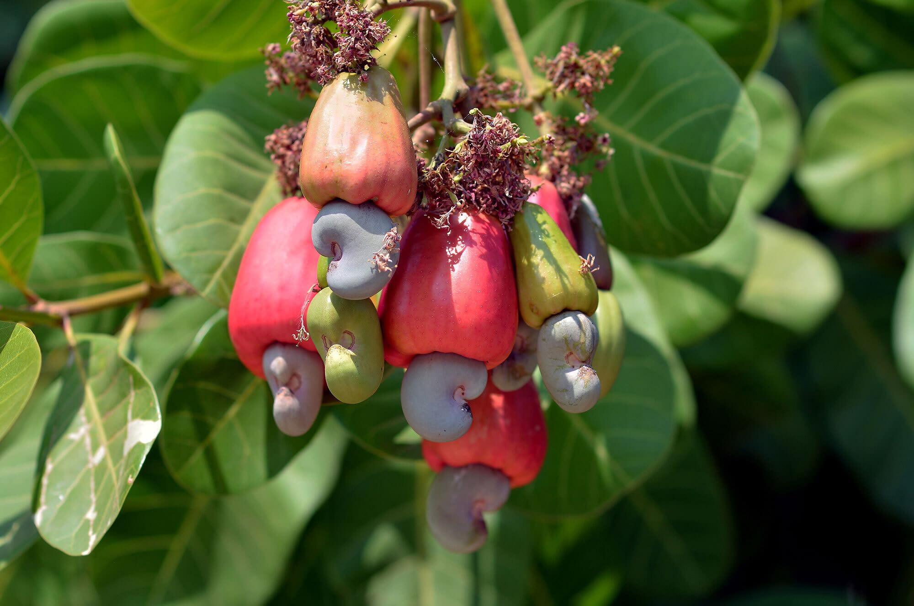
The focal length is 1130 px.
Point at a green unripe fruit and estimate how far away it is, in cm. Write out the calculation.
Position in the image: (547, 269)
Edges: (523, 204), (564, 310)
Span in pixels = sqrt((564 - 523)**2 + (310 - 204)**2) = 114 px
Actual span ~ 3.9 cm
Distance = focal length * actual span / span in pixels = 1130 * 3.9 / 114 = 38.7 cm
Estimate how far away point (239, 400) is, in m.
0.507
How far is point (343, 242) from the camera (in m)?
0.360
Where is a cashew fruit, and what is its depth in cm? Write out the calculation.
Position in the image: (359, 146)
Edges: (353, 74), (363, 201)
Span in pixels = sqrt((363 - 353)**2 + (201 - 74)**2) = 127 px
Actual span ~ 4.1 cm
Distance = focal length * actual span / span in pixels = 1130 * 4.1 / 127 = 36.5 cm
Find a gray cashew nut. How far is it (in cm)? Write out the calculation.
Position in the image: (353, 247)
Edges: (342, 201), (367, 297)
Span in pixels = sqrt((367 - 342)**2 + (297 - 201)**2) = 99 px
Actual span ~ 3.2 cm
Distance = focal length * actual span / span in pixels = 1130 * 3.2 / 99 = 36.5 cm
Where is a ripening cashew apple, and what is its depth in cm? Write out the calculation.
Position in the image: (279, 313)
Edges: (274, 207), (285, 432)
Span in pixels = sqrt((285 - 274)**2 + (432 - 207)**2) = 225 px
Actual span ~ 8.1 cm
Distance = focal length * actual span / span in pixels = 1130 * 8.1 / 225 = 40.7 cm
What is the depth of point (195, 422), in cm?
49.9
